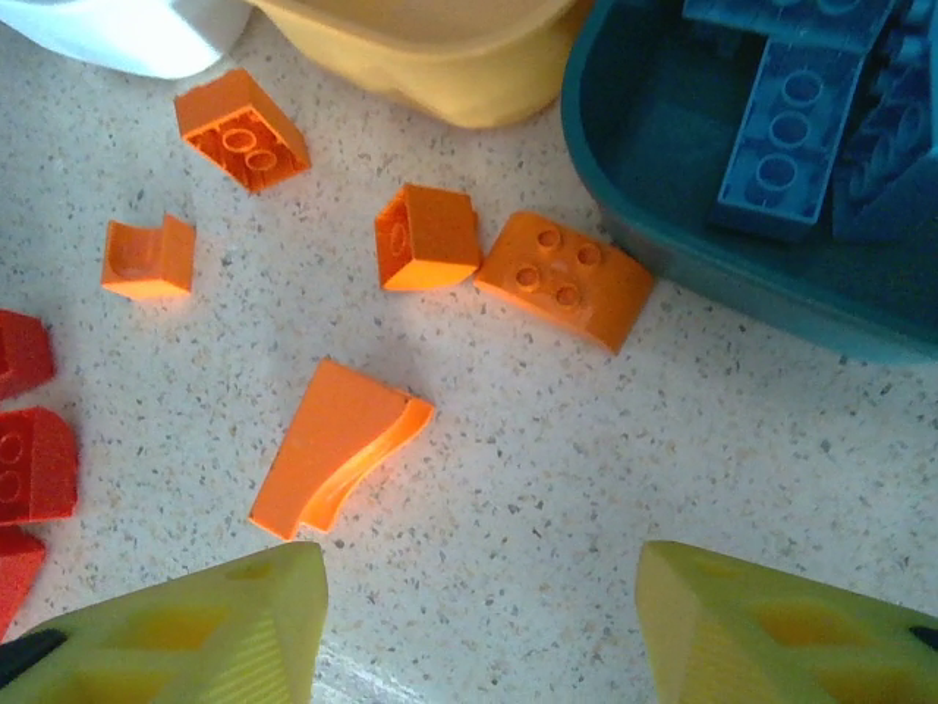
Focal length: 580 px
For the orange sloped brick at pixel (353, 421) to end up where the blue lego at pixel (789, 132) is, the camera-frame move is 6in to the right, 4in up and 0in back.
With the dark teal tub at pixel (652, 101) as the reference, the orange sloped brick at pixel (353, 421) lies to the left in the picture.
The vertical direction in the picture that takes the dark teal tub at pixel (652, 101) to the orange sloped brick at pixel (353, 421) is down.
